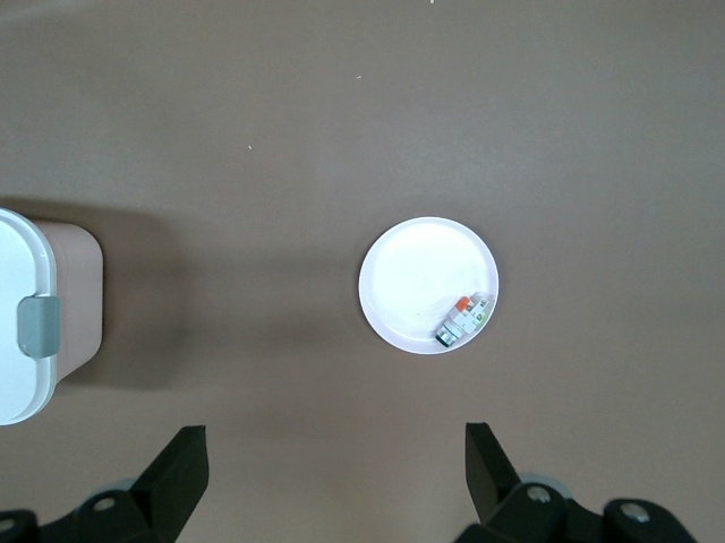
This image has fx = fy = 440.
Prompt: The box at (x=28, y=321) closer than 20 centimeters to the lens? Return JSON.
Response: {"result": false}

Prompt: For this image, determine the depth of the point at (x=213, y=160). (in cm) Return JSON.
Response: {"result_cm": 57.9}

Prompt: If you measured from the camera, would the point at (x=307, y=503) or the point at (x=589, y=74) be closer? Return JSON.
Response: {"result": "point at (x=589, y=74)"}

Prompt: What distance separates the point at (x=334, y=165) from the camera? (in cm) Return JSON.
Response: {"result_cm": 57.7}

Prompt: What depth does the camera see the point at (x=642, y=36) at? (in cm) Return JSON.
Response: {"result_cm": 54.5}

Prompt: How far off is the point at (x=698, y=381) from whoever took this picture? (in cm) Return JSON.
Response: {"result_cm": 60.7}

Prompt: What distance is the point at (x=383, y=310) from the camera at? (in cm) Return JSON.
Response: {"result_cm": 59.8}

